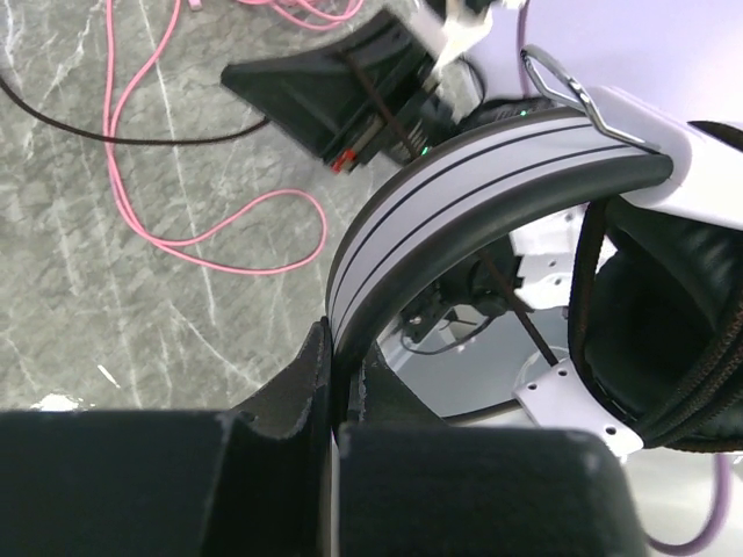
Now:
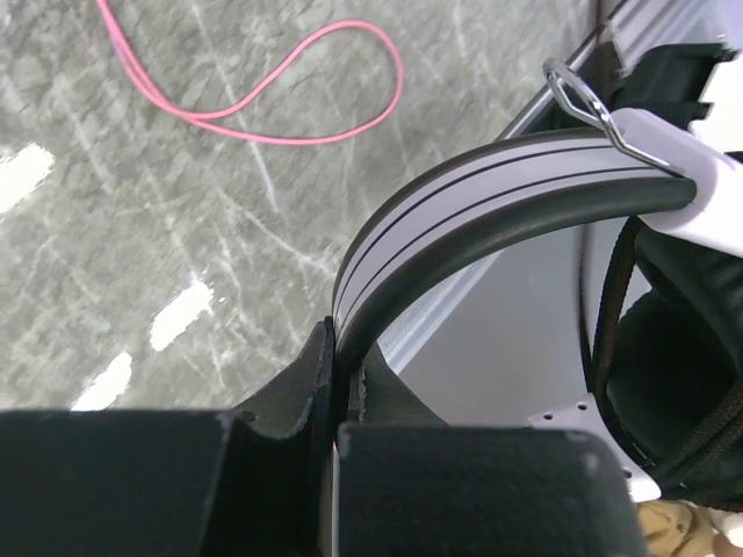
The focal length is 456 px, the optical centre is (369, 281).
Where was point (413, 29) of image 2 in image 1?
[337, 200]
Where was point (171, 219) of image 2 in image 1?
[123, 322]
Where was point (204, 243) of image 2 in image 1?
[148, 345]
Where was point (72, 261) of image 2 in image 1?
[24, 350]
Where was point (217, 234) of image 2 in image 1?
[160, 339]
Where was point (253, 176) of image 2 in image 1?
[200, 294]
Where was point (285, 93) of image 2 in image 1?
[235, 233]
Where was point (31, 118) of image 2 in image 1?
[25, 228]
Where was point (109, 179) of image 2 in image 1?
[78, 283]
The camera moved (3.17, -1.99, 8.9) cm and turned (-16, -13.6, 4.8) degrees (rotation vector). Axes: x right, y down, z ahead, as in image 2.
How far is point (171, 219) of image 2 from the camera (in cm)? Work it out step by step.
Match in image 1: (123, 322)
Lens distortion: small
Without the rotation = (123, 322) rotated by (16, 13.6, -4.8) degrees = (247, 210)
Shift in x = 247 − 171 = 76 px
Pixels from centre = 247 − 369 = -122 px
Depth = (focal length × move right − pixels from centre × move ahead) ÷ shift = (456 × 3.17 − (-122) × 8.9) ÷ 76 = (1445.52 − (-1085.8)) ÷ 76 = 2531.32 ÷ 76 = 33.3 cm
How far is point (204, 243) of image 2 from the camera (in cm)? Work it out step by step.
Match in image 1: (148, 345)
Lens distortion: small
Without the rotation = (148, 345) rotated by (16, 13.6, -4.8) degrees = (271, 229)
Shift in x = 271 − 204 = 67 px
Pixels from centre = 271 − 369 = -98 px
Depth = (focal length × move right − pixels from centre × move ahead) ÷ shift = (456 × 3.17 − (-98) × 8.9) ÷ 67 = (1445.52 − (-872.2)) ÷ 67 = 2317.72 ÷ 67 = 34.6 cm
